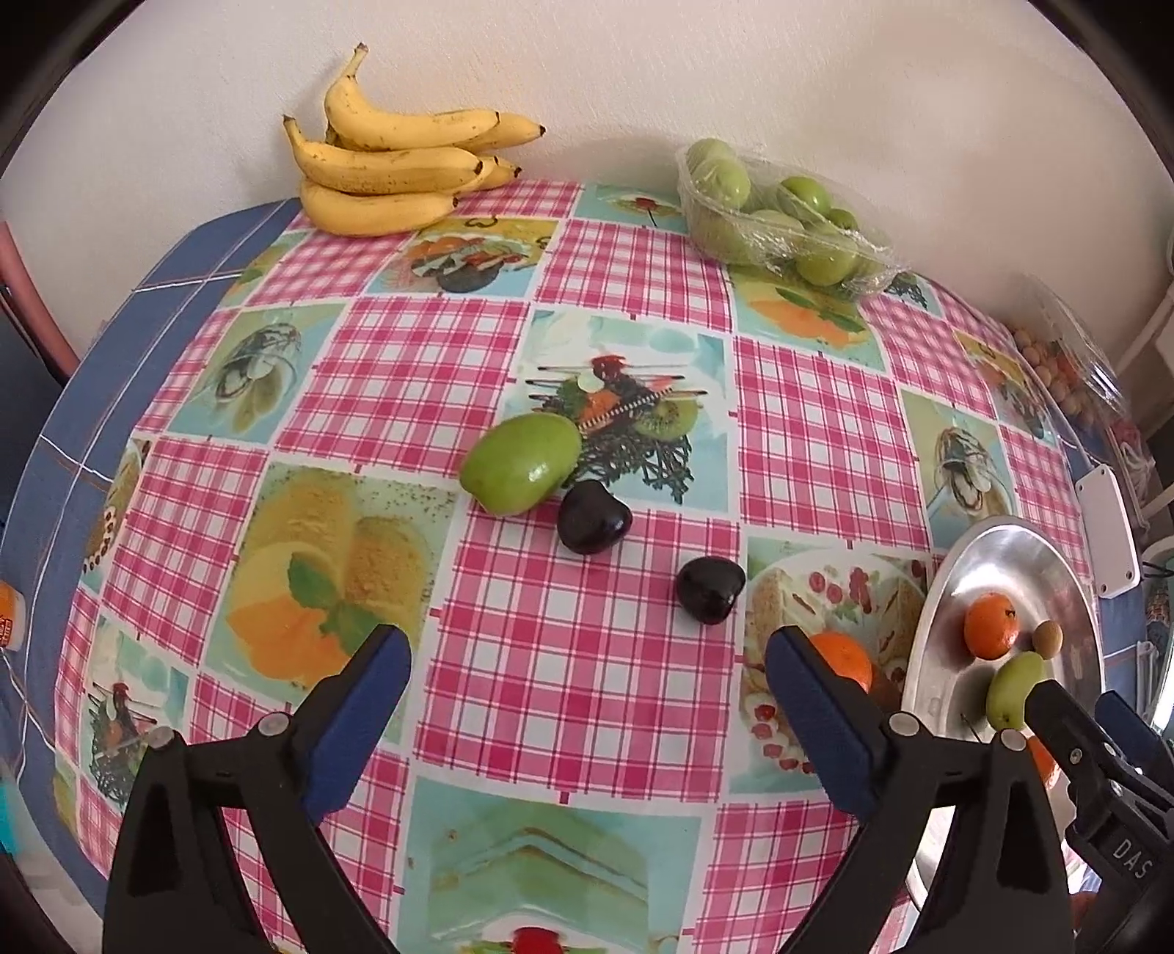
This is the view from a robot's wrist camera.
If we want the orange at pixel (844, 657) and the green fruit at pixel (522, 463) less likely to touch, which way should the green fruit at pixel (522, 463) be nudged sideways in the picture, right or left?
Left.
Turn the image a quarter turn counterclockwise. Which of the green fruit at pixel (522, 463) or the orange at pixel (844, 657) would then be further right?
The orange.
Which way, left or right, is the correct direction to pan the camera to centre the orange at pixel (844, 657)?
Right.
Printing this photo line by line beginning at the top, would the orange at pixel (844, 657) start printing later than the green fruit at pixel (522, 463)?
Yes.
